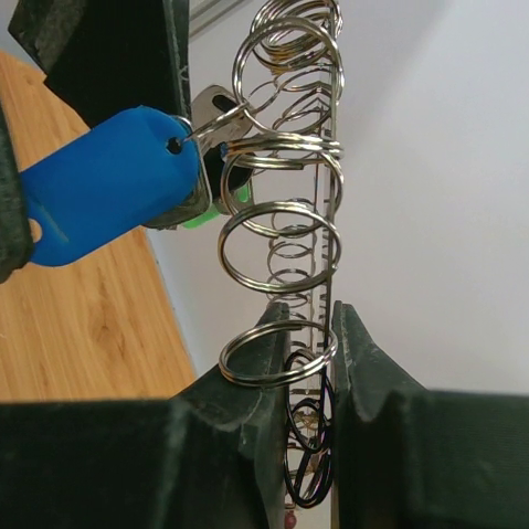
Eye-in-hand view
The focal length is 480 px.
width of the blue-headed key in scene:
0.8 inches
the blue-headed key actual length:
1.3 inches
